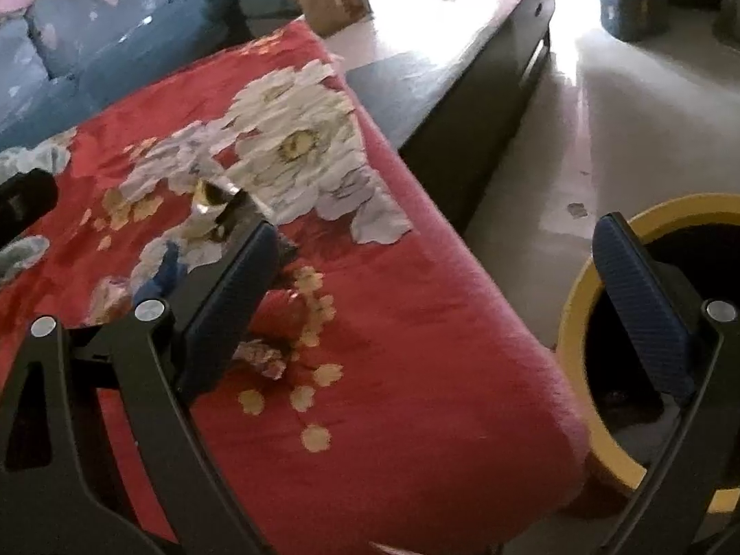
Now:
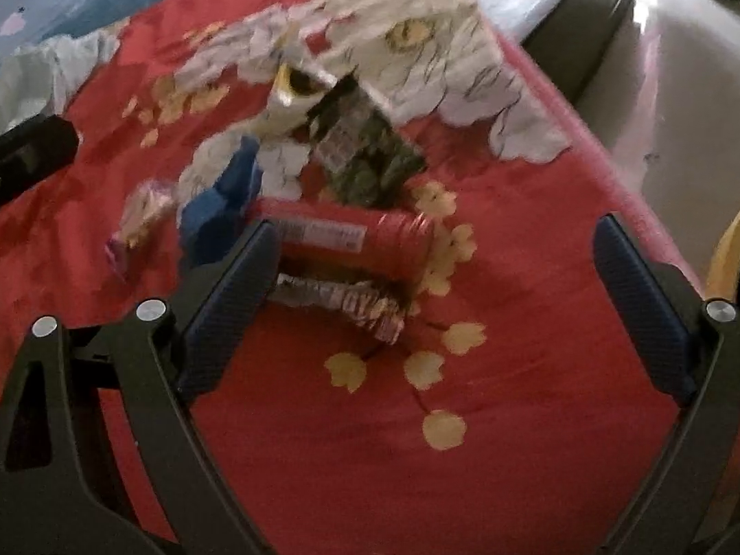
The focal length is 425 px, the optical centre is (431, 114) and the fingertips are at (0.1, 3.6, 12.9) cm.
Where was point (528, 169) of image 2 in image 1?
[377, 250]
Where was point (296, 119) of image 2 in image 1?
[211, 224]
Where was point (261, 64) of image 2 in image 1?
[185, 178]
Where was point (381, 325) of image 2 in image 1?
[268, 367]
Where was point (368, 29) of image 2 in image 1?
[267, 142]
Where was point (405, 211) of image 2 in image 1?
[285, 288]
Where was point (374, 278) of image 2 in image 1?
[263, 336]
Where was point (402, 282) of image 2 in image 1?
[284, 338]
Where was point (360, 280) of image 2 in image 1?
[254, 338]
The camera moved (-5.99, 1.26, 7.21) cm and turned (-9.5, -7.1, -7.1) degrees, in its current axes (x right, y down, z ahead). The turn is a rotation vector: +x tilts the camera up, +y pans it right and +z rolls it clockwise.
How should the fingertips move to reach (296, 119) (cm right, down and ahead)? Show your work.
In image 1: (211, 224)
Lens distortion: too large to triangulate
Depth ≈ 26.4 cm
Right of the camera ≈ -8.6 cm
Down from the camera ≈ 0.3 cm
From the fingertips = (right, down, depth) - fingertips = (-8.6, 0.3, 26.4) - (0.1, 3.6, 12.9) = (-8.7, -3.3, 13.5) cm
Between the fingers? no
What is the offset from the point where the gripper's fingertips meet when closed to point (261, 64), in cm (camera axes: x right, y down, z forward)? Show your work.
In image 1: (185, 178)
Lens distortion: too large to triangulate
Depth ≈ 33.3 cm
Right of the camera ≈ -14.2 cm
Down from the camera ≈ -4.1 cm
From the fingertips = (right, down, depth) - fingertips = (-14.2, -4.1, 33.3) - (0.1, 3.6, 12.9) = (-14.3, -7.7, 20.4) cm
Between the fingers? no
